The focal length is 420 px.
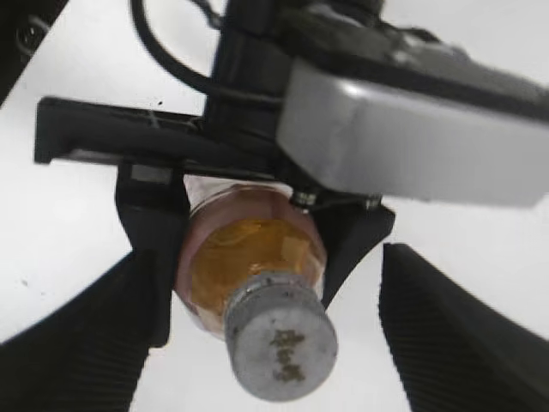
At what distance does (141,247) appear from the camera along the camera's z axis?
0.142 metres

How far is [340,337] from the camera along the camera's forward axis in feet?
1.213

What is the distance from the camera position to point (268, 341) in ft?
0.358

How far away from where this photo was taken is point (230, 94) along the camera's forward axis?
128mm

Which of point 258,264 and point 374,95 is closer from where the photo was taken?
point 374,95

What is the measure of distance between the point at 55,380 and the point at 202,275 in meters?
0.081

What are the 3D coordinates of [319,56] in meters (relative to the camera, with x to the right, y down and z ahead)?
(0.008, -0.026, 0.081)

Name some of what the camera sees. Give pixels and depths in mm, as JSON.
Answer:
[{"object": "cap", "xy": [281, 343], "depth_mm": 110}, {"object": "bottle", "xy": [249, 249], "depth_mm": 144}]

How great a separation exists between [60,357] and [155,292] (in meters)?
0.046

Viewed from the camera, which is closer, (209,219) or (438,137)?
(438,137)

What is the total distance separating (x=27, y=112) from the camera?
0.920 feet

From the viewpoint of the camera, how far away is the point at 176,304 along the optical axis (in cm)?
33.0

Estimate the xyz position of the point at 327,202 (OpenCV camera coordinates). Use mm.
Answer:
(19, 4, 155)

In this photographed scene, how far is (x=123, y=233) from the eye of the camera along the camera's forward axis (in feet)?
1.020

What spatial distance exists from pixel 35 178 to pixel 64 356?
0.845 feet

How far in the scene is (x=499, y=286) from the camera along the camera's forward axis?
40.2 cm

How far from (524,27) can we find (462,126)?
347 mm

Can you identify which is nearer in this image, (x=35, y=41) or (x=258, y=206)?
(x=258, y=206)
